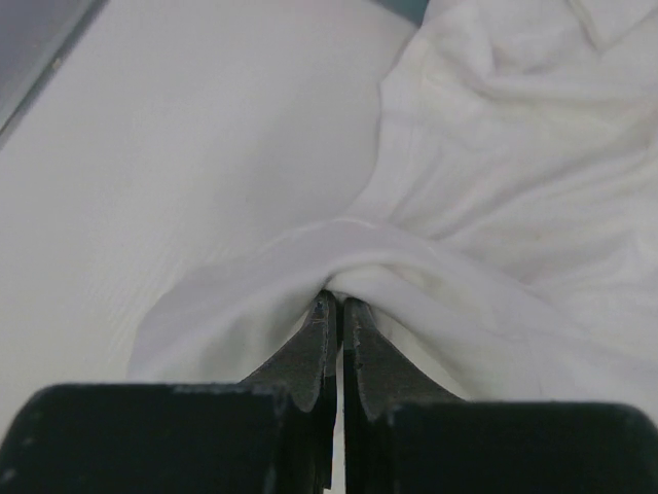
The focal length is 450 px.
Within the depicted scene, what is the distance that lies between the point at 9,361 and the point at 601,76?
448 mm

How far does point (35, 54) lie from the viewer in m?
0.372

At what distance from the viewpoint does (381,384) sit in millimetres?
76

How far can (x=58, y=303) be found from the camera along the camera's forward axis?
30.4 centimetres

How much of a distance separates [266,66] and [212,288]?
0.541ft

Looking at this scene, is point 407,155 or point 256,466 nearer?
point 256,466

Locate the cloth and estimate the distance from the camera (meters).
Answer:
(538, 206), 0.288 meters

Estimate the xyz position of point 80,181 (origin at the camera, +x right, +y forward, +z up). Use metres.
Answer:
(-0.176, 0.320, 0.046)

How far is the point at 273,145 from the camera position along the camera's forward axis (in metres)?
0.312

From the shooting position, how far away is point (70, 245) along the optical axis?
0.311 meters

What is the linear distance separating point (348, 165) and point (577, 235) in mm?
158

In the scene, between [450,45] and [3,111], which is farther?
[3,111]

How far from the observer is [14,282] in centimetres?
31.0

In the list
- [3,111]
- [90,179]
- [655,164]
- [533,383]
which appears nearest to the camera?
[533,383]

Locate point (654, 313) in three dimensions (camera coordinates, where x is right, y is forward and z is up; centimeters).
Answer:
(20.4, 26.8, -4.2)

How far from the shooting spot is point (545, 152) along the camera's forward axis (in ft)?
0.965

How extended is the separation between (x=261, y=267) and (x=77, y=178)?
15.2 centimetres

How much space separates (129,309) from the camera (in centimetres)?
29.9
